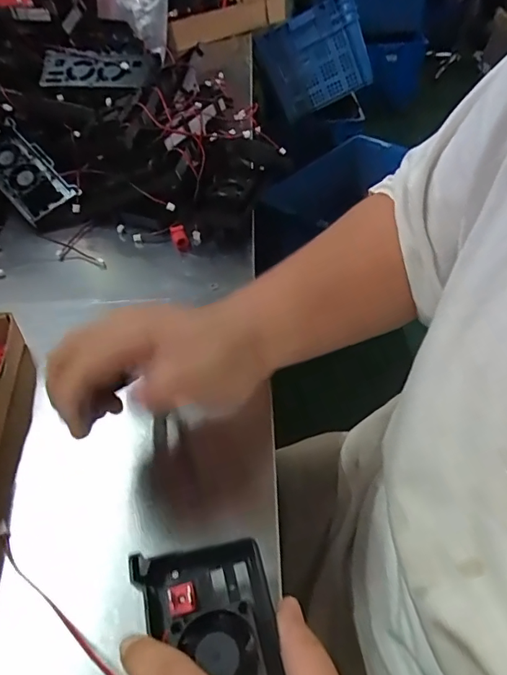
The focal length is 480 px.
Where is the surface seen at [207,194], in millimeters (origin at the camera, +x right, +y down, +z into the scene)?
(-50, -156, 526)

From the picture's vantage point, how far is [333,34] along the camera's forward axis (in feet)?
5.706

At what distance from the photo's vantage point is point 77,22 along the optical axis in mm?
668

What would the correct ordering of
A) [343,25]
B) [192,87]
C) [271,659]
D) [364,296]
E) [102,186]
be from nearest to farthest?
1. [271,659]
2. [364,296]
3. [102,186]
4. [192,87]
5. [343,25]

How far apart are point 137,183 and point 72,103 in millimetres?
181

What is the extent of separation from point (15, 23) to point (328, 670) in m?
0.787

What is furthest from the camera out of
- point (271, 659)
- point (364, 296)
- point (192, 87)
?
point (192, 87)

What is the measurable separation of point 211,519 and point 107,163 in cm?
40.6

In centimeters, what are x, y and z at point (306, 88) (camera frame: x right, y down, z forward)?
(20.6, -97.1, 187.7)

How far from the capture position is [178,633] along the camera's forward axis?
0.222 metres

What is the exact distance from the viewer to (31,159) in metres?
0.577

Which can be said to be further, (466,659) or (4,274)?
(4,274)

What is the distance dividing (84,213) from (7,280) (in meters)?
0.122

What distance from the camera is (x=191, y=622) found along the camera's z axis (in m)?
0.225

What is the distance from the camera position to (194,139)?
22.44 inches

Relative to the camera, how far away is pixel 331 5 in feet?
5.438

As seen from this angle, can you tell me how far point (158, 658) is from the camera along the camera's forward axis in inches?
8.18

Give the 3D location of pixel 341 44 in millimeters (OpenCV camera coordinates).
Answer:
(322, -1079, 1774)

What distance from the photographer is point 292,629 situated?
0.735ft

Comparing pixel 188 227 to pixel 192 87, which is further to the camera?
pixel 192 87

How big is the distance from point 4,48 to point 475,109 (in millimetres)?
633

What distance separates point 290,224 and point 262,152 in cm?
85.7

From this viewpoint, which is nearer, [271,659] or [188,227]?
[271,659]
